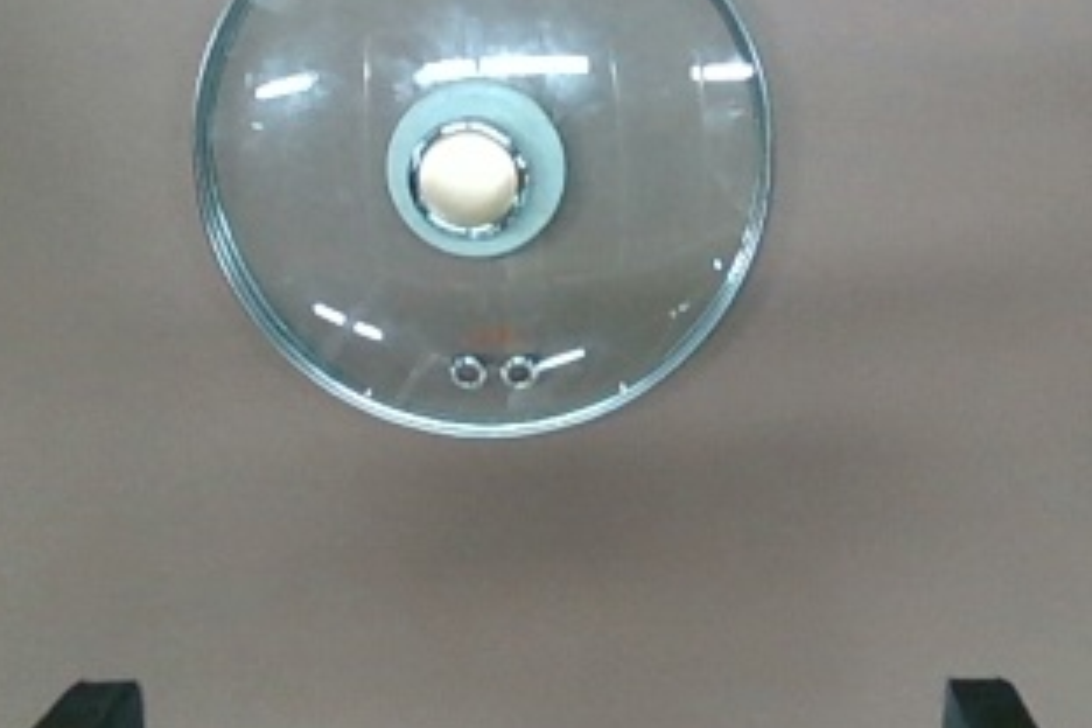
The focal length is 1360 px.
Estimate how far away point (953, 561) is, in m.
0.594
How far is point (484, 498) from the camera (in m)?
0.591
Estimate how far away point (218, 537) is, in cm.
59.4
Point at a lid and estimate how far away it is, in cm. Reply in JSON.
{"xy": [488, 106], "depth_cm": 52.8}
